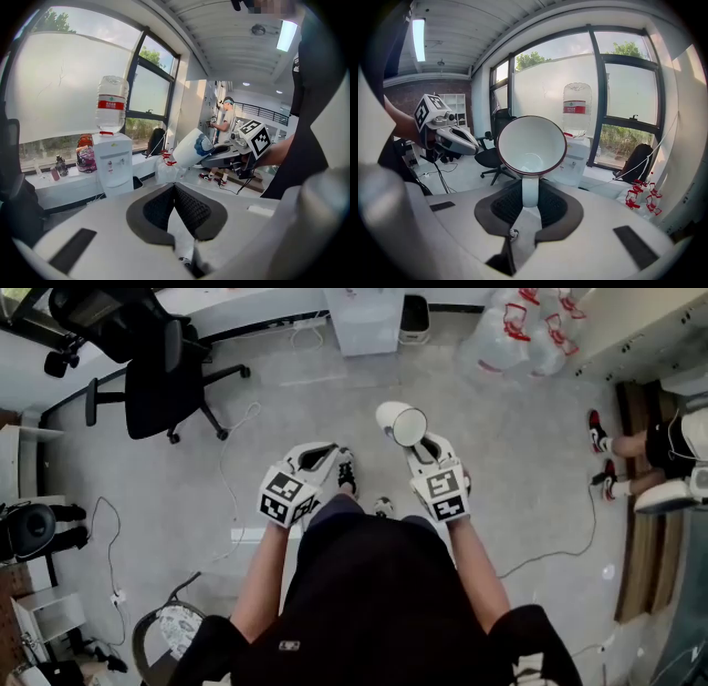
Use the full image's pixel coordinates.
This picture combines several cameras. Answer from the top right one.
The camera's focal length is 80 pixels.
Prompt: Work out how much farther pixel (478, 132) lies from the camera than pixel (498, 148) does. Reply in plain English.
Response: Depth difference is 2525 mm.

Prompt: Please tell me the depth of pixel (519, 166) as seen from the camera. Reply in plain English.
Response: The depth is 94 mm.

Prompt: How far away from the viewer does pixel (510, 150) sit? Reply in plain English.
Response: Roughly 99 mm.

